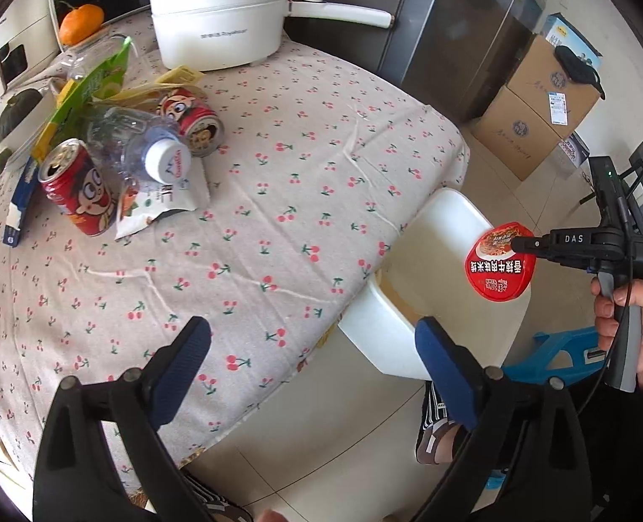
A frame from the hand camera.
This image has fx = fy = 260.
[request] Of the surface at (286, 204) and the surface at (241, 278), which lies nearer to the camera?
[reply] the surface at (241, 278)
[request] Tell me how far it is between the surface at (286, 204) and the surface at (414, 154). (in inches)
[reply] 6.8 in
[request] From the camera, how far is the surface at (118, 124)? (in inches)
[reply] 5.4 in
